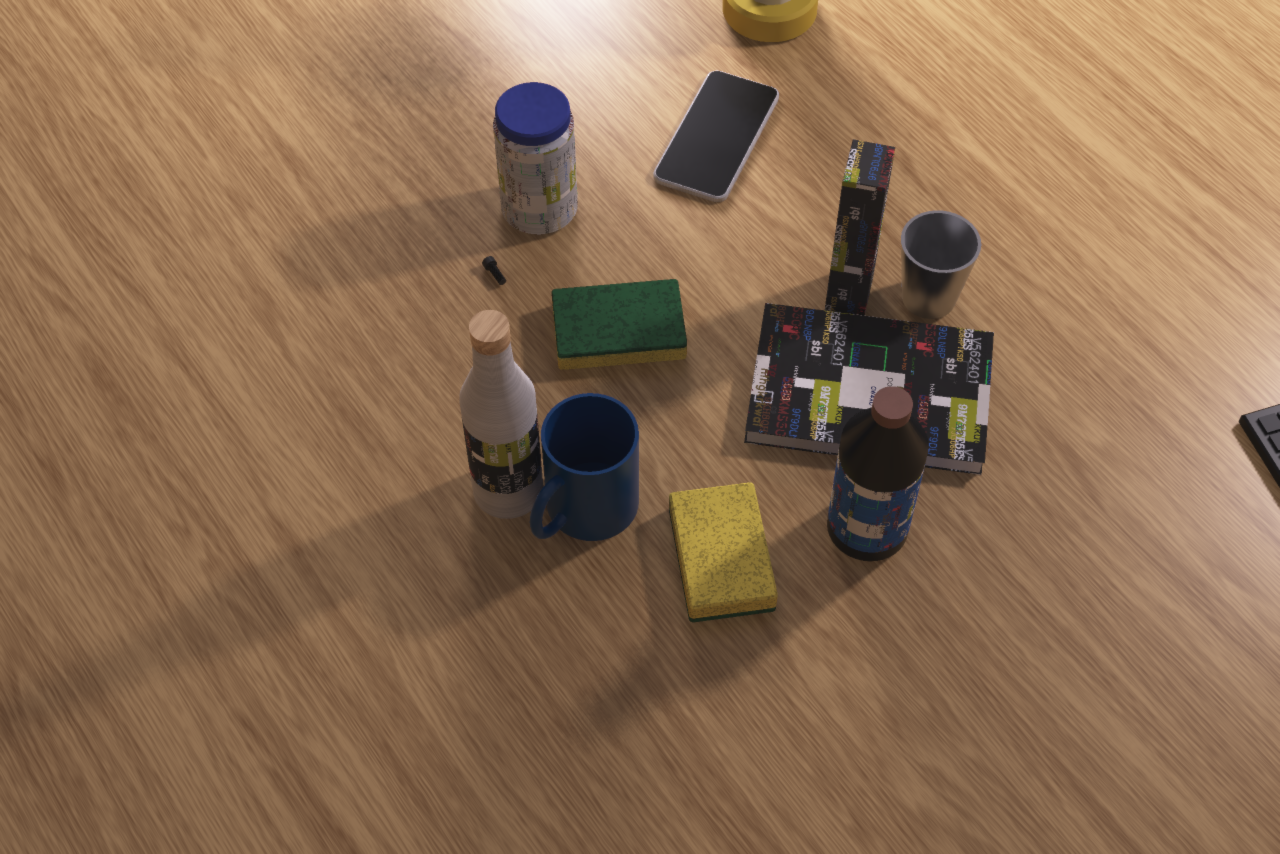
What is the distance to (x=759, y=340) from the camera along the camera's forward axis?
1605mm

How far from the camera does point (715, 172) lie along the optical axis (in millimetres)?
1727

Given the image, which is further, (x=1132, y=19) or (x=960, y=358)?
(x=1132, y=19)

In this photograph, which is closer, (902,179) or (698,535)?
(698,535)

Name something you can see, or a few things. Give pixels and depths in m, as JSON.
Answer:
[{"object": "book", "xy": [859, 360], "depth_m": 1.592}]

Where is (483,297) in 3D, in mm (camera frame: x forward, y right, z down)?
(1655, -143, -118)

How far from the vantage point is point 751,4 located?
1814mm

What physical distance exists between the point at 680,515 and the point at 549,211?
13.33 inches

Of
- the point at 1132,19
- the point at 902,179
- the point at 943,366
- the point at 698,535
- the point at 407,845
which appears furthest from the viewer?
the point at 1132,19

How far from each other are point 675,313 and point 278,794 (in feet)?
1.772

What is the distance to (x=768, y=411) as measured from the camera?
1563mm

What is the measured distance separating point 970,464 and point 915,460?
159 millimetres

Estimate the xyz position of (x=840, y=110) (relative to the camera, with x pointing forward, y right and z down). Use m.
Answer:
(1.782, 0.197, -0.311)

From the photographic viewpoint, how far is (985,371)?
1.586 m

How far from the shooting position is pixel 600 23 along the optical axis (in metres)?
1.849

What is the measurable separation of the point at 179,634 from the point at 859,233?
25.78 inches

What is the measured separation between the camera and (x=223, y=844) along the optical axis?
1369 mm

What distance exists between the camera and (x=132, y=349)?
1623 millimetres
